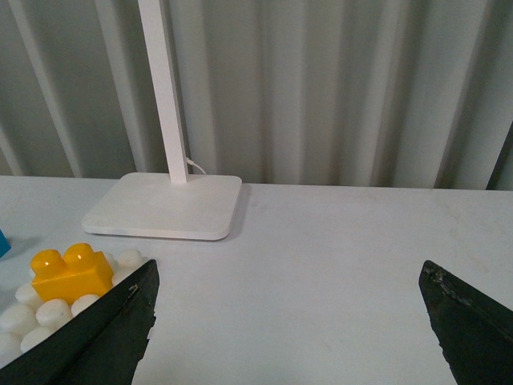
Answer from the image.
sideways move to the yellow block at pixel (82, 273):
Left 168 mm.
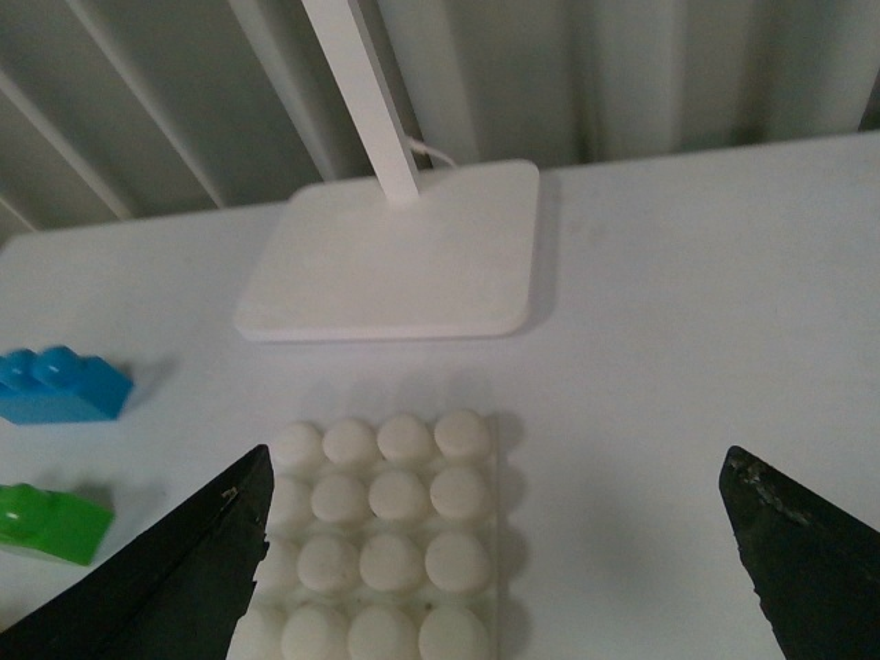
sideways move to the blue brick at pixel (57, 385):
Left 264 mm.
